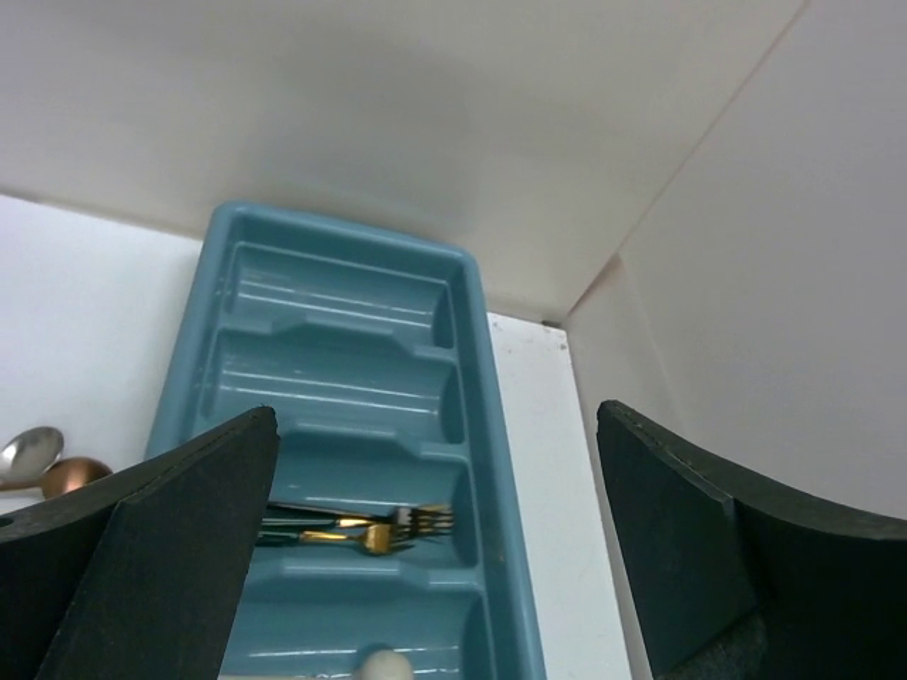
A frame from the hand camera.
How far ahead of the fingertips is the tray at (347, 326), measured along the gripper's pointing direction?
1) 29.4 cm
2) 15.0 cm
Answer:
1)
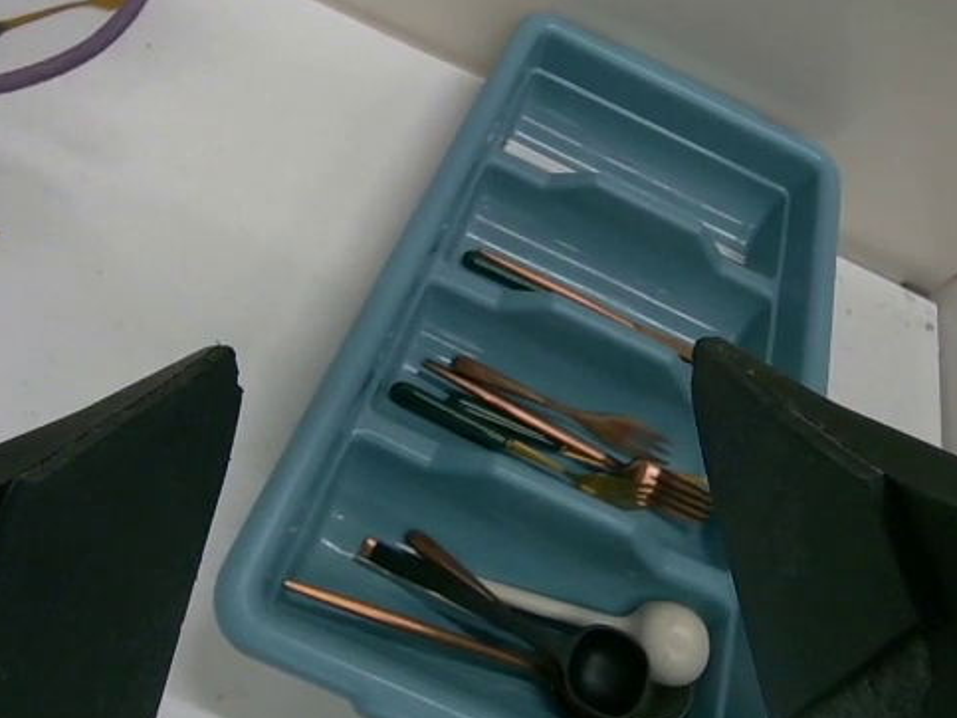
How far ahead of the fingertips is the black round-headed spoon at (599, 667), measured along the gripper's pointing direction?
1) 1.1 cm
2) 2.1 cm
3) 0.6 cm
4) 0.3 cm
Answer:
2)
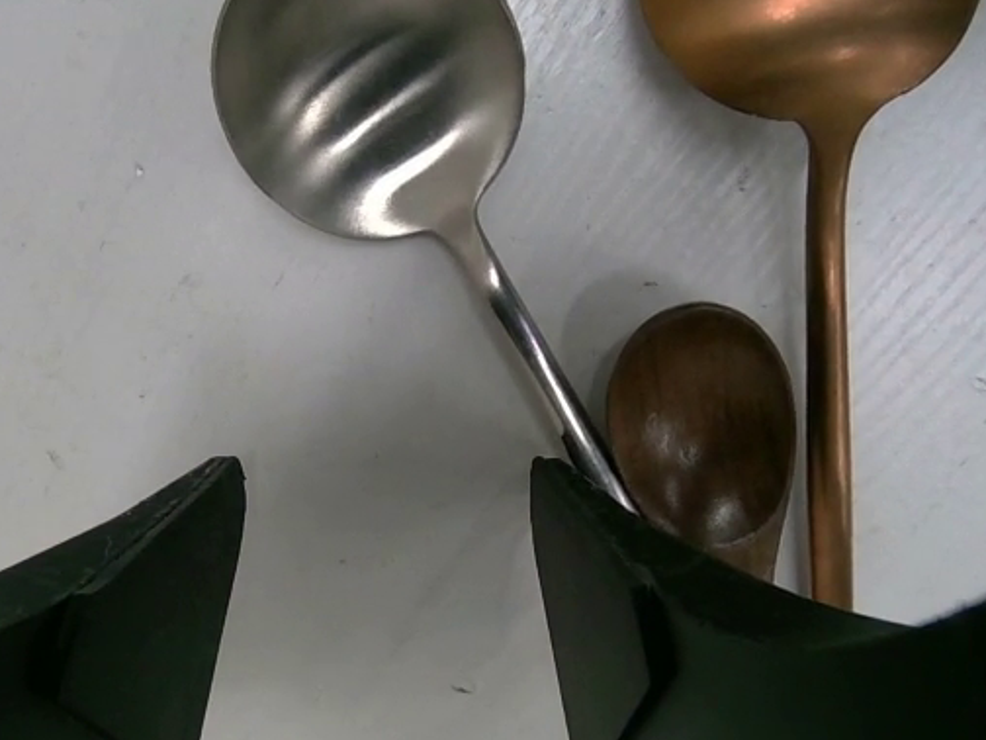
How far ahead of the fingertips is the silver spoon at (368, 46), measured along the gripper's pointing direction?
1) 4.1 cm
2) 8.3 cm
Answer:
1)
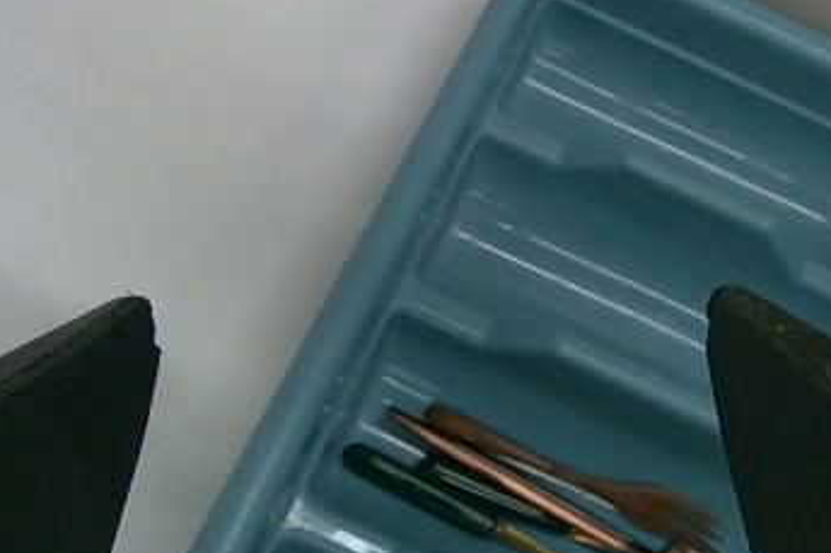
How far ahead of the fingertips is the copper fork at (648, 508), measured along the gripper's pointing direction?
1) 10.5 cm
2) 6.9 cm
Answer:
1)
